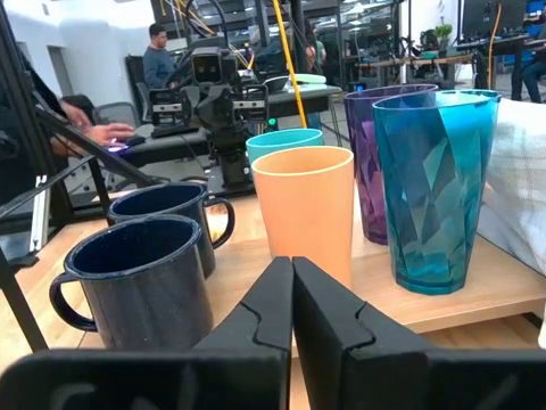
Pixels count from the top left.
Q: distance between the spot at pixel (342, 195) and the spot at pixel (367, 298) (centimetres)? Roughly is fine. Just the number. 12
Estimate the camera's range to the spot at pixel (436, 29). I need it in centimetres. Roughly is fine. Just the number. 477
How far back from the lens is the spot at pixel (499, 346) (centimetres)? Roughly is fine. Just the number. 30
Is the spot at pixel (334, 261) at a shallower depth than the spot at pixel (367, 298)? yes
